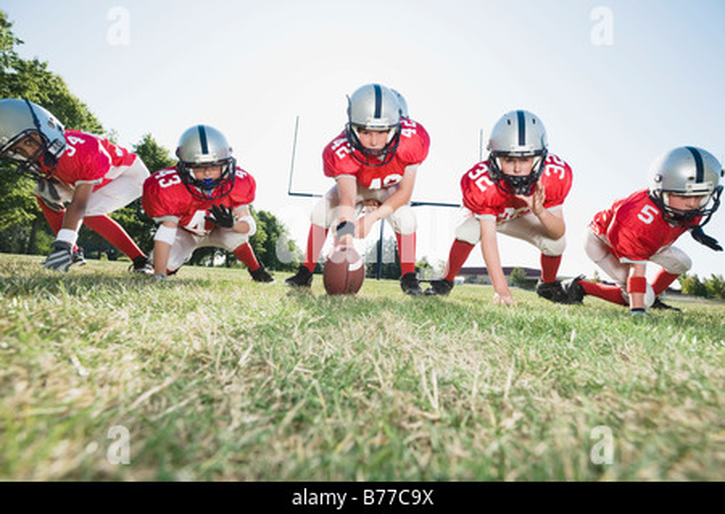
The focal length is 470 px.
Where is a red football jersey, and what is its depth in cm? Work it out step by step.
Pixel: (508, 202)
Endpoints: (463, 198), (572, 179)
Apparent size = √((572 - 463)² + (198 - 179)²) = 111 px
Real size ≈ 46.9 cm
Distance from the camera = focal length · real size / apparent size = 470 · 46.9 / 111 = 198.6 cm
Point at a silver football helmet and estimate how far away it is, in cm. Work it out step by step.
Pixel: (517, 145)
Endpoints: (513, 194), (521, 111)
Apparent size = √((521 - 513)² + (194 - 111)²) = 83 px
Real size ≈ 31.6 cm
Distance from the camera = focal length · real size / apparent size = 470 · 31.6 / 83 = 178.9 cm
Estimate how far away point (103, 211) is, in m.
2.286
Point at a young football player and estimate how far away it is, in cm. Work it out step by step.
Pixel: (369, 181)
Endpoints: (308, 286), (389, 89)
Apparent size = √((389 - 308)² + (286 - 89)²) = 213 px
Real size ≈ 88.8 cm
Distance from the camera = focal length · real size / apparent size = 470 · 88.8 / 213 = 195.9 cm
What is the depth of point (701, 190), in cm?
172.6
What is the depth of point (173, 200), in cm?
207.1
